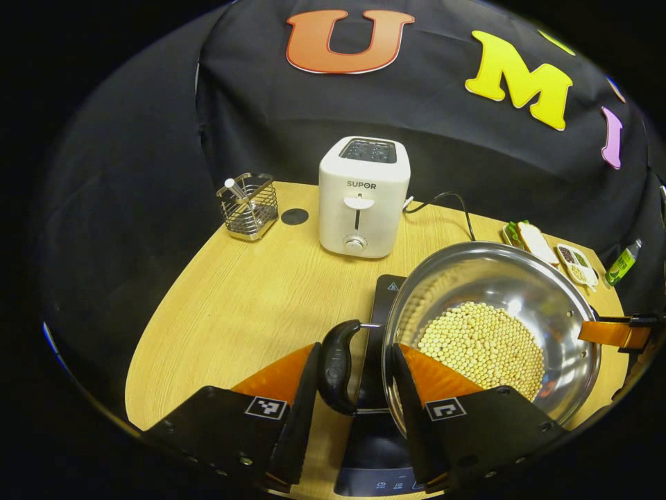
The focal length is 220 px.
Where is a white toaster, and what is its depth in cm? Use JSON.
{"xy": [363, 165], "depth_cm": 25.1}
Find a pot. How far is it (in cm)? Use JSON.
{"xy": [478, 271], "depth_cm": 22.4}
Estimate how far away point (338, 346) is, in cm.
12.9
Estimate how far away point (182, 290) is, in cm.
23.8
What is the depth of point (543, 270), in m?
0.210
